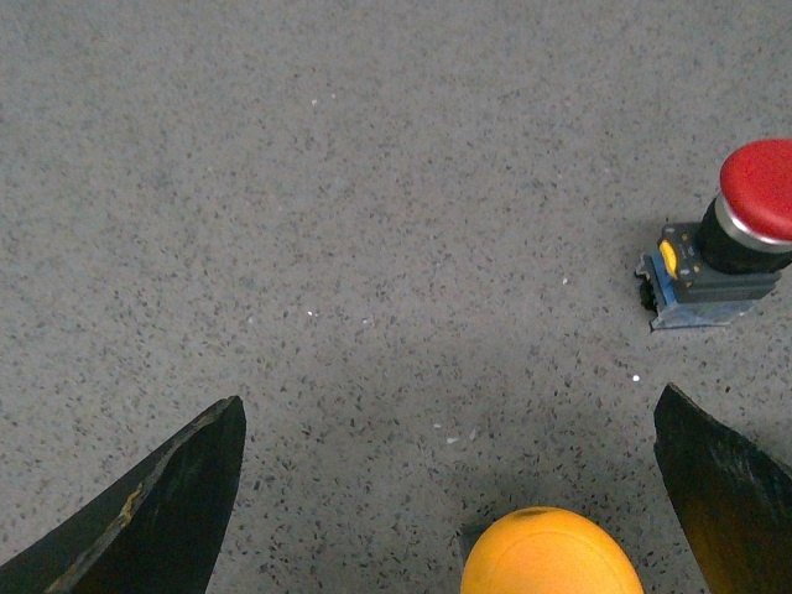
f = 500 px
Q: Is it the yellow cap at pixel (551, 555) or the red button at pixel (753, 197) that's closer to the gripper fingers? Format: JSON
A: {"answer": "yellow cap"}
